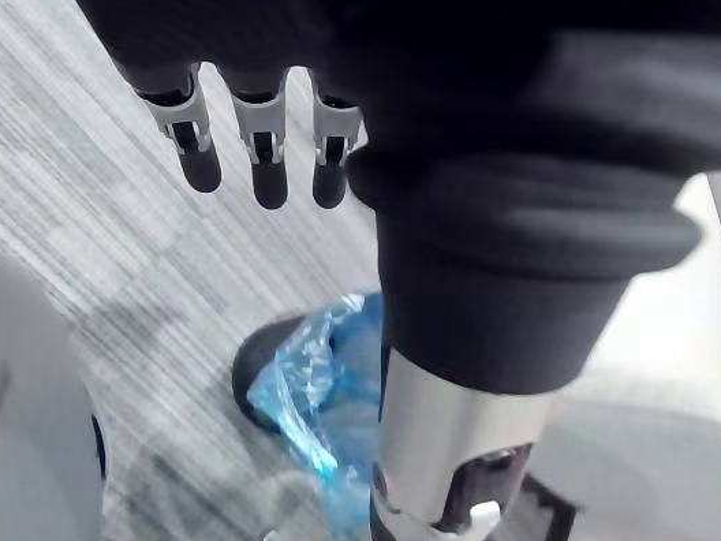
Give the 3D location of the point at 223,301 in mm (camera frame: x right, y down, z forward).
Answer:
(-202, 45, 591)

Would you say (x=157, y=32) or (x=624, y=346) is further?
(x=624, y=346)

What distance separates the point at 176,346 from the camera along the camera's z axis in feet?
1.797

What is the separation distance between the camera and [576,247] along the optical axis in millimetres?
54

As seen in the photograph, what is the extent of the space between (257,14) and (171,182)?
0.569 metres

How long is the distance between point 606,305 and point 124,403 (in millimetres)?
575

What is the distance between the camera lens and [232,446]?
0.581m

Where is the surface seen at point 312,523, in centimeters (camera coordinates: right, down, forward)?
(-7.7, 39.3, 64.3)

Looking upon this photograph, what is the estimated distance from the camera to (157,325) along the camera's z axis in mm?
535

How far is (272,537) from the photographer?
602mm

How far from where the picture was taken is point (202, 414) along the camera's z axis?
1.837 ft

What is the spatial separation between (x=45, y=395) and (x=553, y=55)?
0.242 metres

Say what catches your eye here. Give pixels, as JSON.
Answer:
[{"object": "blue bag", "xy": [314, 394]}]

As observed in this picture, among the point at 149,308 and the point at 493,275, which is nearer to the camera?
the point at 493,275

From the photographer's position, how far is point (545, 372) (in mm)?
68

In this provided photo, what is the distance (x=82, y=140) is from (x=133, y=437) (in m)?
0.379

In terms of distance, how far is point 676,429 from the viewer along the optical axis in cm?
53.7

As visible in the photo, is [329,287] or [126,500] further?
[329,287]
